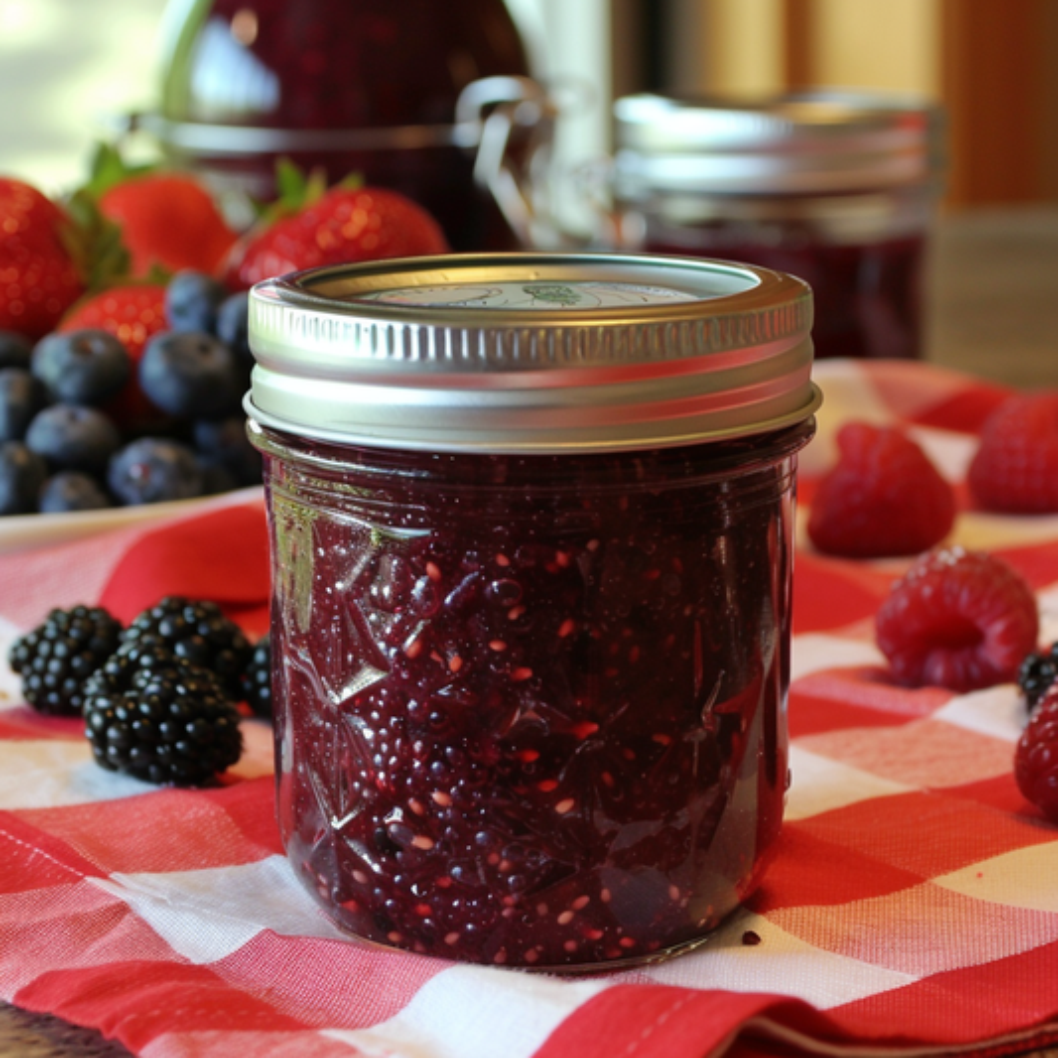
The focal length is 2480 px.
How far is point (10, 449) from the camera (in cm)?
44.5
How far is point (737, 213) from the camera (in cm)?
55.2
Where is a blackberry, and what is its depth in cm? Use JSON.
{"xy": [159, 717], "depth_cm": 35.3}
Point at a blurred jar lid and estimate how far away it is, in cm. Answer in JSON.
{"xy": [773, 143], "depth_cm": 54.3}
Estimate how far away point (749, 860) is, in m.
0.311
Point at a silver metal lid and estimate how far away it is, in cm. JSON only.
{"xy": [532, 354], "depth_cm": 28.6}
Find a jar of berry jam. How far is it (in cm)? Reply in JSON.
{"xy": [532, 594], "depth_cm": 29.0}
